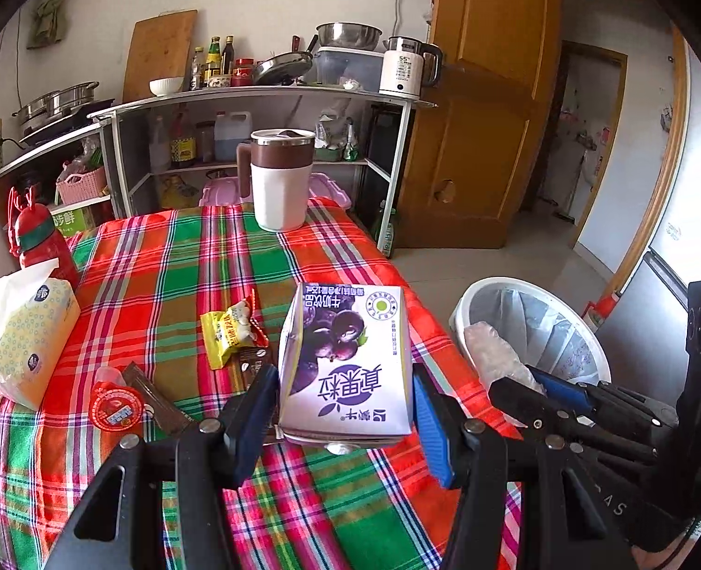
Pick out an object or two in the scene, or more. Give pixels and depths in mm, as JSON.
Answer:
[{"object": "purple-and-white milk carton", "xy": [347, 367], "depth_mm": 109}]

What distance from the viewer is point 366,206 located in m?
1.370

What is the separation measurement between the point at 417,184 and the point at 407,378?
1.236 metres

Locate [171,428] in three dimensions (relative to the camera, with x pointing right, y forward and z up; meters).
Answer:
(-0.126, 0.155, -0.100)

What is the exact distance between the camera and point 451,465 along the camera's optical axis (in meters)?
0.063

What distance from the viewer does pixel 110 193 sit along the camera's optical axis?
0.671m

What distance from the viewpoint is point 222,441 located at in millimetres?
67

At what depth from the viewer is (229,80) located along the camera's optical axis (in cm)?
84.5

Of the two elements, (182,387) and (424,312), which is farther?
(424,312)

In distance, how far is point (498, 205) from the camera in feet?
4.569

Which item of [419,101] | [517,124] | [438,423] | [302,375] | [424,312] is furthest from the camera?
[517,124]

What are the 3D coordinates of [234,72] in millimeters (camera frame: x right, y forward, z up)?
(-467, 876, 886)

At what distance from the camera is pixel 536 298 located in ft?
1.223

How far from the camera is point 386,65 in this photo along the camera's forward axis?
30.18 inches

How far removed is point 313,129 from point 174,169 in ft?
2.144

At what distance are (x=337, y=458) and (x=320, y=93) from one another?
3.189ft

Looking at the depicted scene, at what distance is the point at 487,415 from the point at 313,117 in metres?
1.344

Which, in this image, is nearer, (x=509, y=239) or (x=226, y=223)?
(x=226, y=223)
